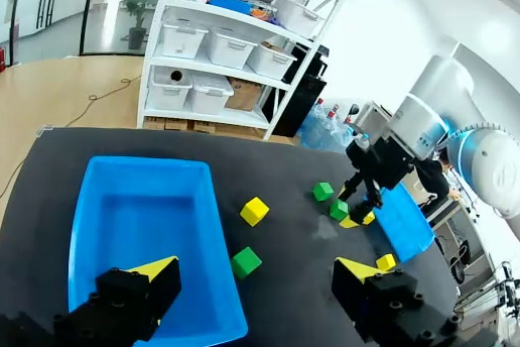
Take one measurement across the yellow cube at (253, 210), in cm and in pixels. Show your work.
Actual size ~ 4.2 cm
Edge pixels: (245, 220), (263, 201)
Apparent size = sqrt((263 - 245)**2 + (220 - 201)**2) = 26 px
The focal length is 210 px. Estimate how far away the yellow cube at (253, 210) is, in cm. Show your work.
Distance = focal length * actual size / apparent size = 210 * 4.2 / 26 = 33.9 cm
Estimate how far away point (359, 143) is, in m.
0.339
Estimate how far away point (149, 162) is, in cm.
25.5
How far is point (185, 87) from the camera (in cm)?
128.7
